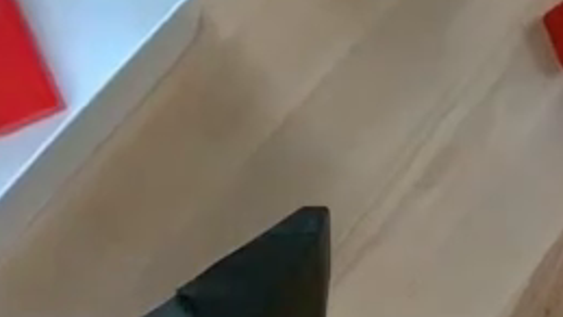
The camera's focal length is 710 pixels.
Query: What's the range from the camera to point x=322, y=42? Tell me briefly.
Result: 33.1 cm, roughly.
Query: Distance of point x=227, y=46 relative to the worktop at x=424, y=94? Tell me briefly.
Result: Roughly 9.5 cm.
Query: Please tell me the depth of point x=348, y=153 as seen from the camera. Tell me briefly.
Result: 32.6 cm, roughly.
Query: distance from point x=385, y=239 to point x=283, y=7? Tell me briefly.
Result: roughly 11.8 cm
